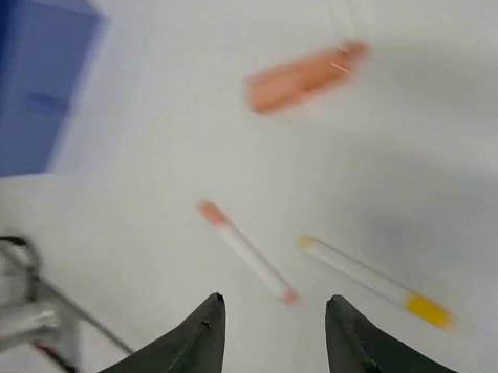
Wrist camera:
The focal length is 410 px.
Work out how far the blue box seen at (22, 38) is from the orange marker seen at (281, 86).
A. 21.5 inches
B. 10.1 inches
B. 10.1 inches
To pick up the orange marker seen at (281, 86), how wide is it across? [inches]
1.0 inches
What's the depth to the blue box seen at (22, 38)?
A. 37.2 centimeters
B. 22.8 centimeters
A. 37.2 centimeters
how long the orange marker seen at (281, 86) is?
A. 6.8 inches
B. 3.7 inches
B. 3.7 inches
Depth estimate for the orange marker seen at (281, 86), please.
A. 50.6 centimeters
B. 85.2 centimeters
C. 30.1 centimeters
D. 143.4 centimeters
C. 30.1 centimeters
